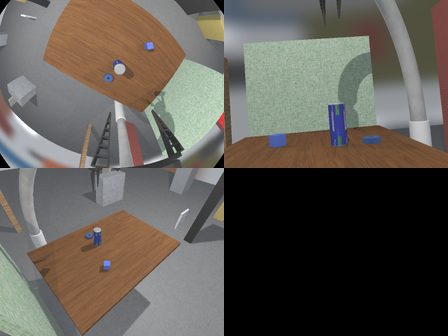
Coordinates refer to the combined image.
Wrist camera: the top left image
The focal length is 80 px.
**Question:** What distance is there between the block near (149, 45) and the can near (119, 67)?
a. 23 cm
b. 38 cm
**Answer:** a. 23 cm

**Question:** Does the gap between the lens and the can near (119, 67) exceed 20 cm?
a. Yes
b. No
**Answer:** a. Yes

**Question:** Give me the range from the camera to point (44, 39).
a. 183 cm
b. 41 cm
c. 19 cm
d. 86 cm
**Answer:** d. 86 cm

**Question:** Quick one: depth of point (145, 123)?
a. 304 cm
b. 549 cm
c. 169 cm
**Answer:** c. 169 cm

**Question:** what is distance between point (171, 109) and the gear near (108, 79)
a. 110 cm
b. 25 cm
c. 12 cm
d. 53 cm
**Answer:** d. 53 cm

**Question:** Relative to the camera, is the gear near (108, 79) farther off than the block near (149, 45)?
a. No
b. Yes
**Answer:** b. Yes

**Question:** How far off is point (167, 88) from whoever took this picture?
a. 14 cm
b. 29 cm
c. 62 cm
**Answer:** c. 62 cm

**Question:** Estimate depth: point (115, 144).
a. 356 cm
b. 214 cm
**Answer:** b. 214 cm

